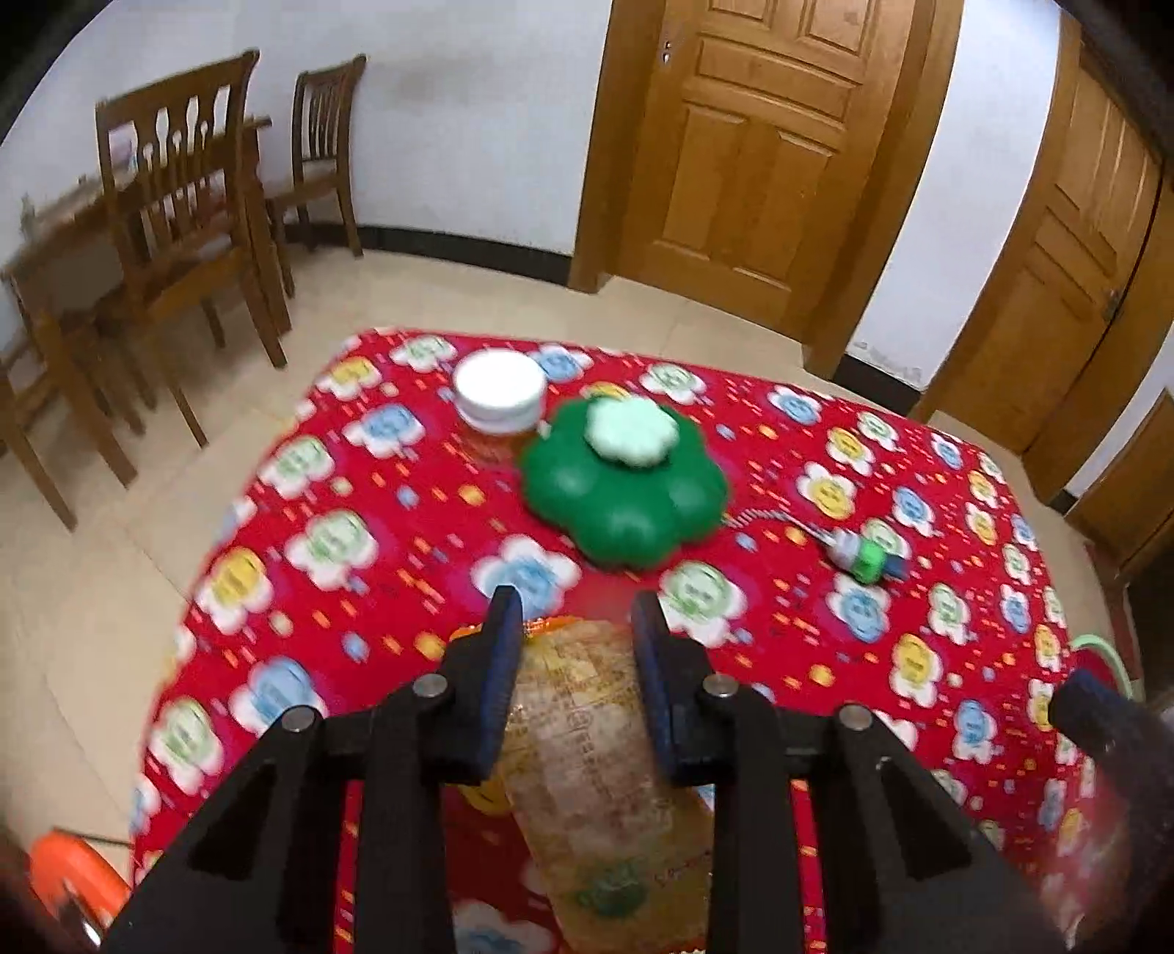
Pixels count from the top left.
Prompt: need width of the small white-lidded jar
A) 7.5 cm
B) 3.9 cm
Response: B

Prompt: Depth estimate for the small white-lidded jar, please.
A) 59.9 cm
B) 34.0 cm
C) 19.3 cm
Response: C

